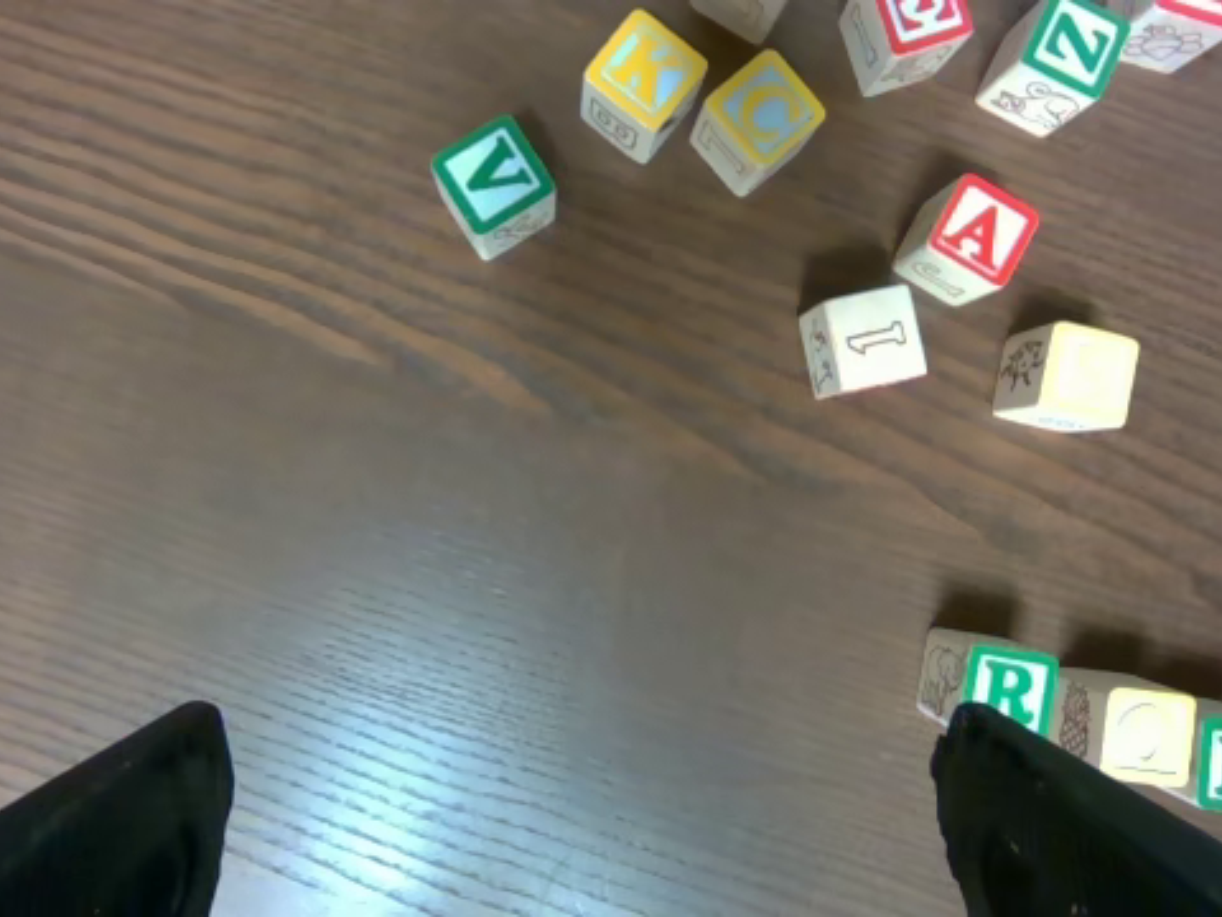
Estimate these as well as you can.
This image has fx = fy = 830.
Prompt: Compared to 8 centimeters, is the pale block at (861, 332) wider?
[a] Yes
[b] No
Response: b

